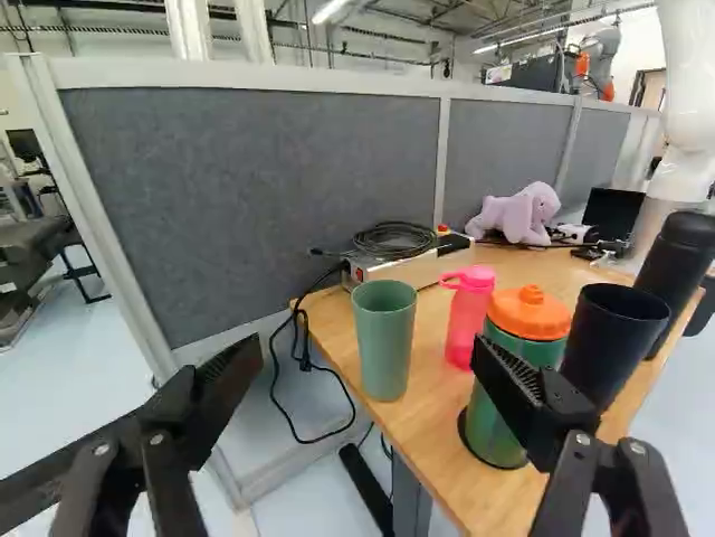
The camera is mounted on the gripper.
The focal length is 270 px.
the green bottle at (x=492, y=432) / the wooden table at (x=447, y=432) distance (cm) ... 7
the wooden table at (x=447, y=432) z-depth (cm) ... 34
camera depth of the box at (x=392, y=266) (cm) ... 59
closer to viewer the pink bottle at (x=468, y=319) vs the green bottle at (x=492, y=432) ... green bottle
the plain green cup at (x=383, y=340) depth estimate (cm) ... 34
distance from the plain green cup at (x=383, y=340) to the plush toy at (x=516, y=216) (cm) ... 72
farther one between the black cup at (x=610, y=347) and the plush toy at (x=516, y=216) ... plush toy
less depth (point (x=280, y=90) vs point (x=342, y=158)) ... point (x=280, y=90)
